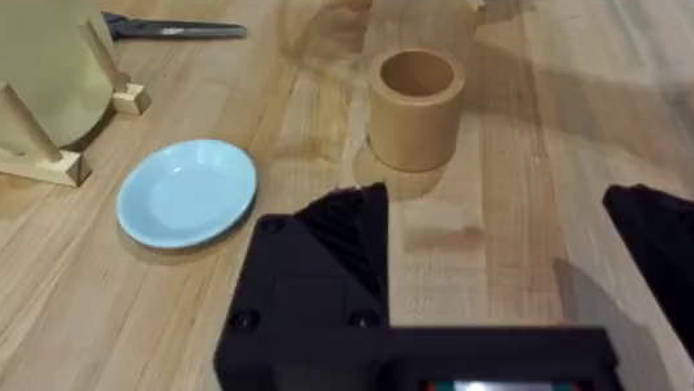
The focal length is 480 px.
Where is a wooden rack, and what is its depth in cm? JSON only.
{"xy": [28, 126], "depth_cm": 26.3}
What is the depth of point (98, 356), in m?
0.23
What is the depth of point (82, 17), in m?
0.30
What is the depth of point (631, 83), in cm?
36.5
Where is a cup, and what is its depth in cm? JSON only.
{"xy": [417, 107], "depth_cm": 26.4}
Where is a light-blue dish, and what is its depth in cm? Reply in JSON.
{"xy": [188, 192], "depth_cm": 28.5}
